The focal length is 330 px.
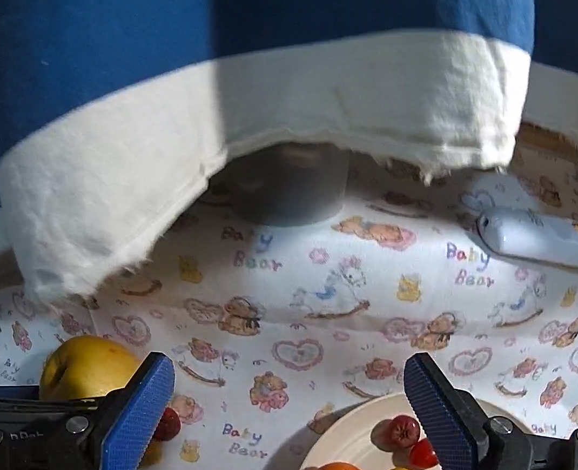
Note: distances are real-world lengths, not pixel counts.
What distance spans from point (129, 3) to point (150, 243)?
73 millimetres

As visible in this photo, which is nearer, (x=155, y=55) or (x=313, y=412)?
(x=155, y=55)

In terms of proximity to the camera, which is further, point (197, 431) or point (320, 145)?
point (197, 431)

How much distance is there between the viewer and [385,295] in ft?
0.610

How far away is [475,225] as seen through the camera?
19.9 cm

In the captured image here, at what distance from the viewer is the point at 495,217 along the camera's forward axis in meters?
0.177

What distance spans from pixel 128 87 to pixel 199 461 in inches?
9.04

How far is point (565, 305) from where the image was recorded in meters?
0.175

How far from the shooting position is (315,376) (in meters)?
0.228

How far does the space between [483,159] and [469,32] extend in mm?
44

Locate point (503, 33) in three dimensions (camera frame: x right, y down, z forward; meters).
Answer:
(0.071, -0.070, 0.078)

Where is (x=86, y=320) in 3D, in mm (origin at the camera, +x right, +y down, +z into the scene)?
(-172, 69, 236)

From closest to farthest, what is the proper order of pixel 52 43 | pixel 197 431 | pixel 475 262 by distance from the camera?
pixel 52 43 → pixel 475 262 → pixel 197 431

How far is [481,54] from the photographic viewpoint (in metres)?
0.082

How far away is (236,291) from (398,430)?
147mm

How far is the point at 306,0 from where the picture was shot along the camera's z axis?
105 millimetres

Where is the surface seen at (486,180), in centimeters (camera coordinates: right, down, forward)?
(17.0, -5.1, 24.8)

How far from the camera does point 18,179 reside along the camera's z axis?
0.068 metres

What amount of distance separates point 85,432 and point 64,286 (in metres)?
0.043

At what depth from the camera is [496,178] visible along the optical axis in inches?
9.80

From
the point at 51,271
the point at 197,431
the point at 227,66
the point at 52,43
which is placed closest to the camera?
the point at 52,43

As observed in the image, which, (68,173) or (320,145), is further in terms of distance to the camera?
(320,145)

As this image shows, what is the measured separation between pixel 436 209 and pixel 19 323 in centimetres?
39.3
